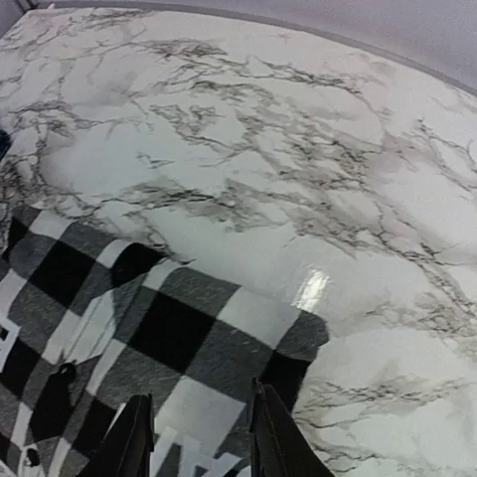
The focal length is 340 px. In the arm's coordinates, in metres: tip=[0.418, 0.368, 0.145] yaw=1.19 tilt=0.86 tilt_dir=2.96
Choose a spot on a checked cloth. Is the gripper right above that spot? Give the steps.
Checked cloth: at (82, 320)
Spot straight below the gripper: (227, 390)
Error right in the image ~ -0.089 m
Error up in the image ~ 0.041 m
Image right, in the arm's axes = (cos(yaw), sin(yaw)) = (cos(1.19), sin(1.19)) = (0.372, 0.928)
Image up, in the arm's axes = (-sin(yaw), cos(yaw)) = (-0.928, 0.372)
Move = error right * image right + error up * image up = -0.089 * (0.372, 0.928) + 0.041 * (-0.928, 0.372) = (-0.071, -0.067) m
New position = tip + move = (0.418, 0.368) + (-0.071, -0.067) = (0.347, 0.301) m
Distance to move = sqrt((-0.071)**2 + (-0.067)**2) = 0.098 m
Lined up (within 0.02 m)? 0.098 >= 0.02, so no
